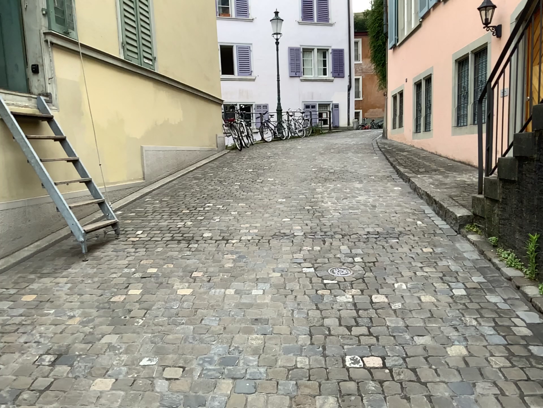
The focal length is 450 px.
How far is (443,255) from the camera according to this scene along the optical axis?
12.3 feet

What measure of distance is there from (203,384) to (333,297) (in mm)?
1184

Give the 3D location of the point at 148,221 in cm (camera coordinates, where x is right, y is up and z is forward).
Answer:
(-131, -19, 497)

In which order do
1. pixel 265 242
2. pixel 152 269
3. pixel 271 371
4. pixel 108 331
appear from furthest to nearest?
pixel 265 242 > pixel 152 269 > pixel 108 331 > pixel 271 371

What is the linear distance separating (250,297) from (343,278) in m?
0.75

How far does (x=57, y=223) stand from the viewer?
4355mm

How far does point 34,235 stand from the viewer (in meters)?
4.19

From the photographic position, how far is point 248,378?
2.24 metres

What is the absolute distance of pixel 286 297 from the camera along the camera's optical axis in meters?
3.08

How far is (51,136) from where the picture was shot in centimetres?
425

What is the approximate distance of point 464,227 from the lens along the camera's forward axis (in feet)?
14.0

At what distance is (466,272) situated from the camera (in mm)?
3404

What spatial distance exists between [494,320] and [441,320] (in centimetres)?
31

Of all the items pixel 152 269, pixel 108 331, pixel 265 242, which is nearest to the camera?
pixel 108 331

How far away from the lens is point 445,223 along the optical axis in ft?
15.0

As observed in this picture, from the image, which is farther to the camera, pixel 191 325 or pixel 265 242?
pixel 265 242

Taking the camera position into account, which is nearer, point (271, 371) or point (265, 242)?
point (271, 371)

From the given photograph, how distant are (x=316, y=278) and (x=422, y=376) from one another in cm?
126

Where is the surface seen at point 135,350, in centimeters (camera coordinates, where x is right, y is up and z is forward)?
(-73, -81, 249)

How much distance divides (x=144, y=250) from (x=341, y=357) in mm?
2284

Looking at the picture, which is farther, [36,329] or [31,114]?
[31,114]

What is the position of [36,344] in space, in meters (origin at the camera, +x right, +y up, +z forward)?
(-1.31, -0.79, 2.55)

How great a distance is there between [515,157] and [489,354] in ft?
5.00
